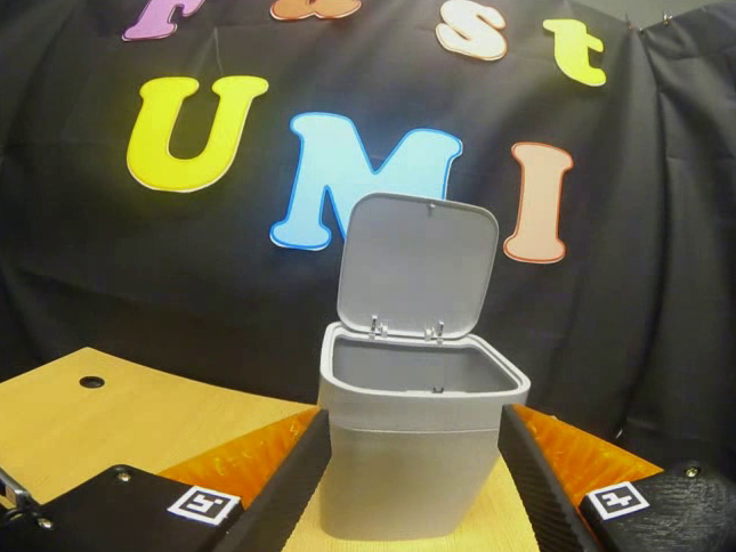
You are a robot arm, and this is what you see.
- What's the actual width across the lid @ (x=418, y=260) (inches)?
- about 7.9 inches
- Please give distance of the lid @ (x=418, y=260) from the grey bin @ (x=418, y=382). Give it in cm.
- about 20.8 centimeters
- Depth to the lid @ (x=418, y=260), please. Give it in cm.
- about 47.2 centimeters
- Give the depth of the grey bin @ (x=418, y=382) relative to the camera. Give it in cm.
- about 50.8 centimeters
